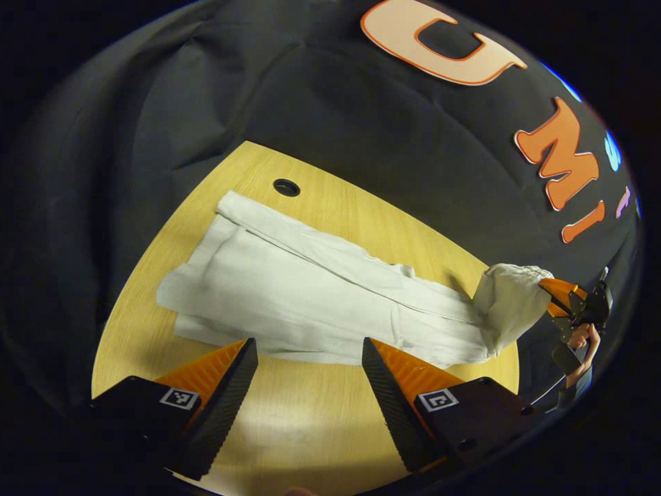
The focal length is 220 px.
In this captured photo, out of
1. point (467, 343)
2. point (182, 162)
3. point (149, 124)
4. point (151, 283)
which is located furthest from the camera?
point (467, 343)

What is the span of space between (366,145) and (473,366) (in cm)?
66.0

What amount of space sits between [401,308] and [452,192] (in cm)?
40.2

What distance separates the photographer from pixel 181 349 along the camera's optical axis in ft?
0.55

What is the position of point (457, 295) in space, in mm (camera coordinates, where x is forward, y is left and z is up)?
(514, -346, -141)

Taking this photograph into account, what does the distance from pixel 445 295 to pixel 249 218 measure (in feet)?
1.55

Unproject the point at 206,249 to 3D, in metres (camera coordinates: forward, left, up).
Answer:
(0.253, 0.160, -0.002)

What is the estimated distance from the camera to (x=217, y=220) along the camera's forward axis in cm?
29.1

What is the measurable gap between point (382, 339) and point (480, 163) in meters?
0.51

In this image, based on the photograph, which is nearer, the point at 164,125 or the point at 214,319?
the point at 214,319

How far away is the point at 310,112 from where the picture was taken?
406mm

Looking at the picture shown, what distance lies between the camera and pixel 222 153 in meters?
0.42

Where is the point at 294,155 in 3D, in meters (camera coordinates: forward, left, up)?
(0.519, 0.089, 0.273)

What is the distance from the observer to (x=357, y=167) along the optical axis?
0.54m

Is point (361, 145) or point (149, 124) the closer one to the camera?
point (149, 124)

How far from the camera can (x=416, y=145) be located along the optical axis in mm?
438

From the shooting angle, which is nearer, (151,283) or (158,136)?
(151,283)

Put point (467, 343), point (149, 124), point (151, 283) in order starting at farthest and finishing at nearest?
point (467, 343) > point (149, 124) > point (151, 283)

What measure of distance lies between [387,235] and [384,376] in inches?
17.74

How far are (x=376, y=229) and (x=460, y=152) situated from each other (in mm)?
307

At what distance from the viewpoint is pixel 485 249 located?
73.6cm

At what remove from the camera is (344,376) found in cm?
23.6

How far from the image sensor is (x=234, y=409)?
0.247 ft
